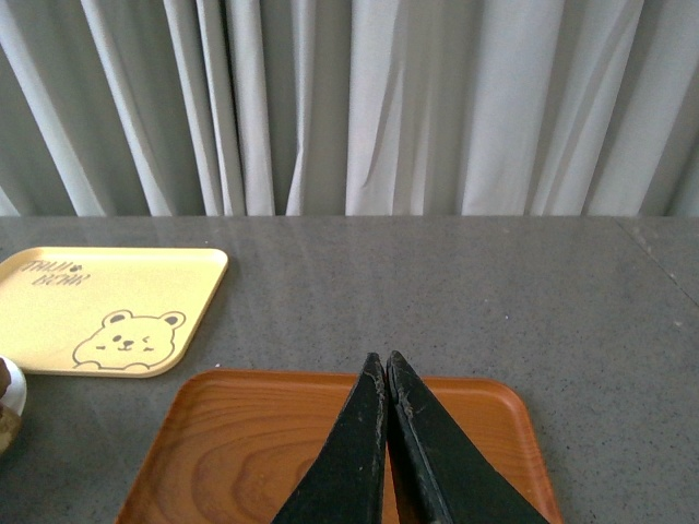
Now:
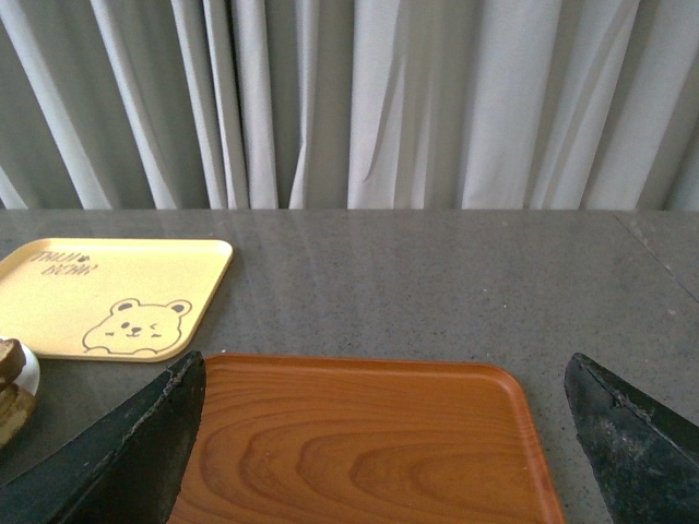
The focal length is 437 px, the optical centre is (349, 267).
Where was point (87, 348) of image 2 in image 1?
[78, 363]
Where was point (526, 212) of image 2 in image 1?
[528, 218]
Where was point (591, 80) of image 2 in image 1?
[593, 84]
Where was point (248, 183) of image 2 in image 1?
[244, 190]
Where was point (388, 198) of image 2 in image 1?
[387, 204]
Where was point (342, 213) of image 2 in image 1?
[340, 220]
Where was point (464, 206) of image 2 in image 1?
[464, 213]
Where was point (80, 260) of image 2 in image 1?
[72, 269]
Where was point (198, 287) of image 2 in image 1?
[192, 298]
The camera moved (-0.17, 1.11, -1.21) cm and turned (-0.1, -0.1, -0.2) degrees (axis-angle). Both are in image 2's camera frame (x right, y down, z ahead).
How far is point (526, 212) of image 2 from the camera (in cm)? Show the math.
In image 1: (528, 218)
Lens distortion: small
With the camera's turn undone = (528, 218) rotated by (0.1, 0.1, 0.2) degrees = (529, 218)
Disparity in y = 218 − 212 = 6 px, too small to triangulate
Depth ≈ 67.6 cm
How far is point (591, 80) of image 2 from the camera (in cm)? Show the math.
In image 1: (593, 84)
Lens distortion: small
With the camera's turn undone = (593, 84) rotated by (0.1, 0.1, 0.2) degrees = (595, 84)
Disparity in x = 595 − 591 = 4 px, too small to triangulate
Depth ≈ 55.8 cm
